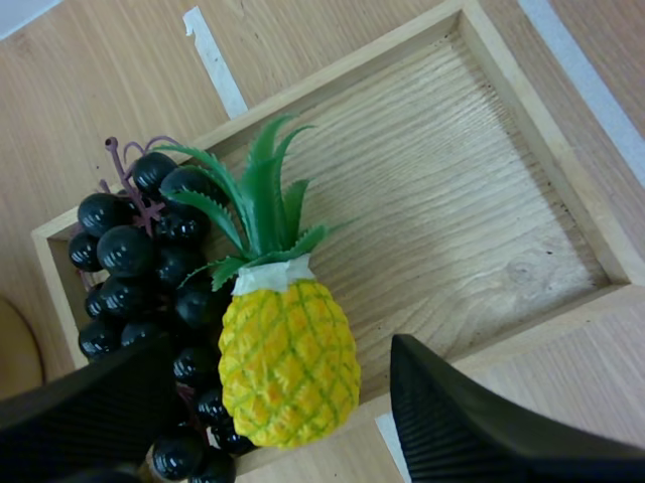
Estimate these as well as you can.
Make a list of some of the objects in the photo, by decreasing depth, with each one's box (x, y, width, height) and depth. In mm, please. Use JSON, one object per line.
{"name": "round wooden object", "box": [0, 298, 43, 101], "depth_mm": 215}
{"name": "wooden tray", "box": [33, 0, 612, 428], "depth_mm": 187}
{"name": "black grape bunch", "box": [69, 136, 184, 347], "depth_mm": 155}
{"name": "yellow toy pineapple", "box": [159, 116, 201, 332], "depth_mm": 139}

